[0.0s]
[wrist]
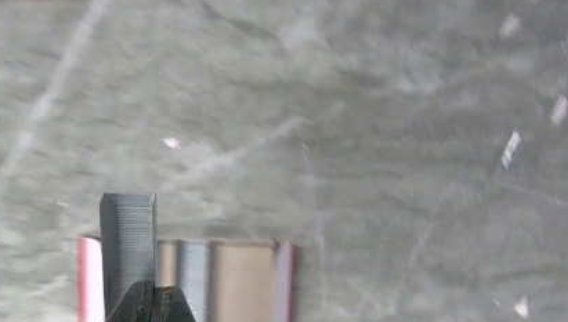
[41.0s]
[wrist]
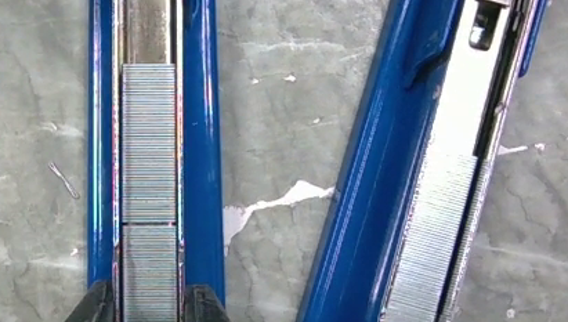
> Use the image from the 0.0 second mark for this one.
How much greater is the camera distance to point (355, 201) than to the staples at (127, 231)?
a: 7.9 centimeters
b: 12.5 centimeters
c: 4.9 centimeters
a
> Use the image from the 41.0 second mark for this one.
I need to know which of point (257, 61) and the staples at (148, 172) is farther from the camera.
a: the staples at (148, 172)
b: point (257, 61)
b
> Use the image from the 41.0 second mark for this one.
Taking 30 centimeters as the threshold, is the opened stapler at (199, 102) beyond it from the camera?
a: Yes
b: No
b
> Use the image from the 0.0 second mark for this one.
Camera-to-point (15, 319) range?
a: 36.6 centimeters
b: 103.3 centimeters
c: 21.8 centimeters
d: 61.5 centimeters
c
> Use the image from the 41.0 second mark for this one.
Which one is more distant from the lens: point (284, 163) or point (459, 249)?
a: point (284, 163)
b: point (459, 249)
a
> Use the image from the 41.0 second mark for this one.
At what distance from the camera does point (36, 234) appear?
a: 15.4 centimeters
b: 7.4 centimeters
a
